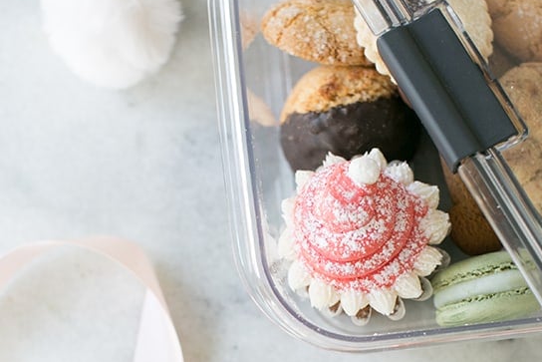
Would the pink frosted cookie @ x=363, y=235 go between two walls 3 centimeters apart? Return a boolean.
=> False
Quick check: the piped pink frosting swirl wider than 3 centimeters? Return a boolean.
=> True
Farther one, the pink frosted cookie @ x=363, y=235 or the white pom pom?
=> That's the white pom pom.
